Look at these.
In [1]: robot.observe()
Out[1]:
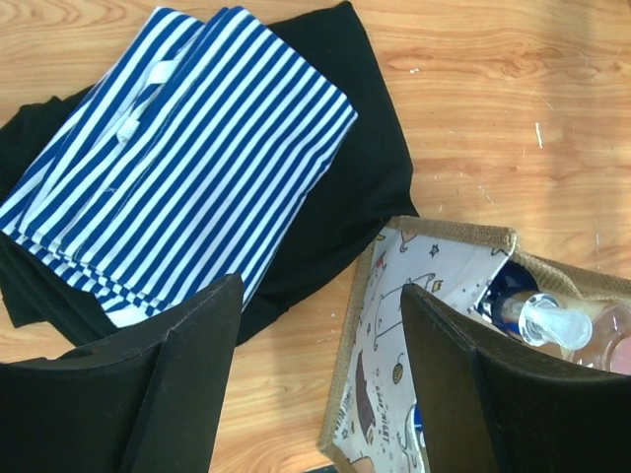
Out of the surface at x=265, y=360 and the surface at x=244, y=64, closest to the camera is the surface at x=244, y=64.
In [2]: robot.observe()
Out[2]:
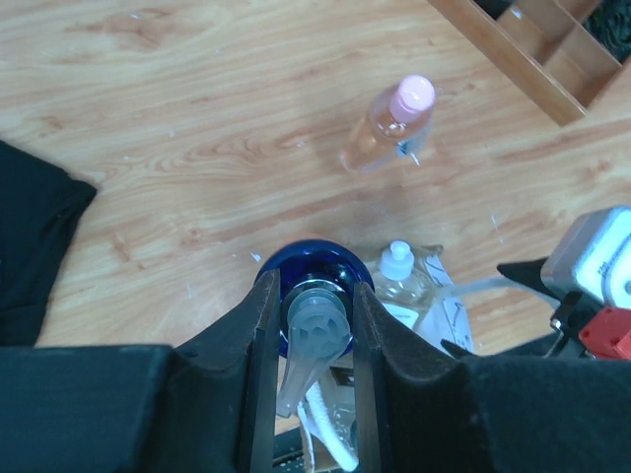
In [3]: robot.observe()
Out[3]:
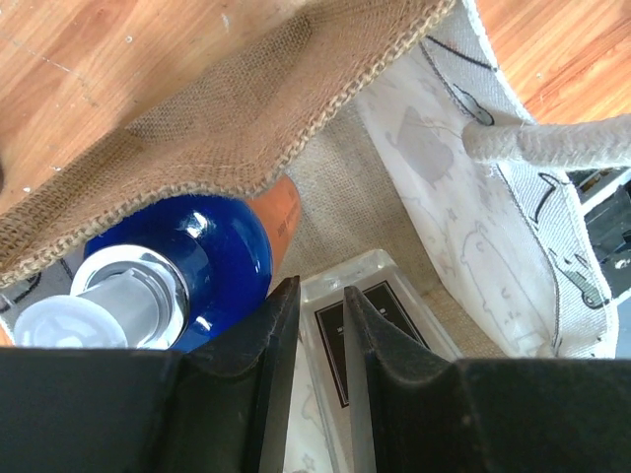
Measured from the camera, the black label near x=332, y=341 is 21.7 cm away.
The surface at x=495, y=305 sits 20.0 cm from the camera.
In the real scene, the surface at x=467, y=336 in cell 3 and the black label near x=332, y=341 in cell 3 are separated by 8.9 cm, point to point.
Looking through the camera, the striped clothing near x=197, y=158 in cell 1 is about 25.2 cm away.
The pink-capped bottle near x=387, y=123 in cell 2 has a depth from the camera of 35.2 cm.
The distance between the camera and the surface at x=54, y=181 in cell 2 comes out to 45.1 cm.
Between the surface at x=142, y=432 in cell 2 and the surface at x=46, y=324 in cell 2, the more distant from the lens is the surface at x=46, y=324 in cell 2.
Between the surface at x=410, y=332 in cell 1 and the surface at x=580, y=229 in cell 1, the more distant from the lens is the surface at x=580, y=229 in cell 1.
